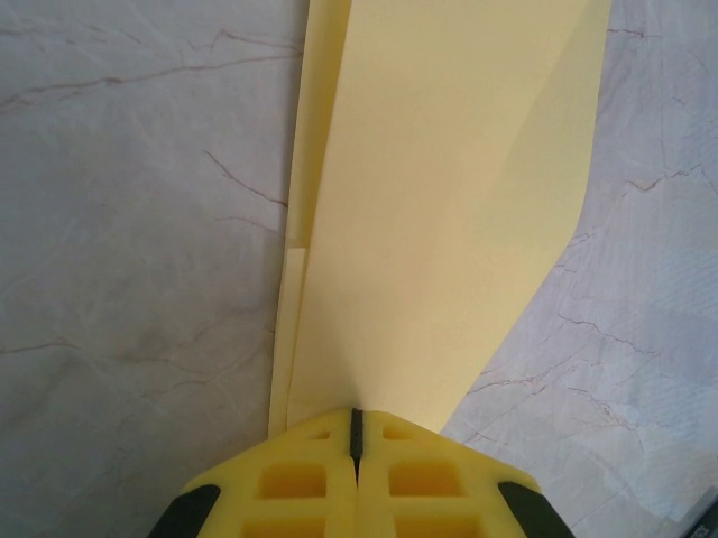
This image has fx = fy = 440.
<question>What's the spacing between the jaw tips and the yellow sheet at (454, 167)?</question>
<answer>roughly 6.1 centimetres</answer>
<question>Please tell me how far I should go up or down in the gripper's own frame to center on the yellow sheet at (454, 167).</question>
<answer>up by 5.1 centimetres</answer>
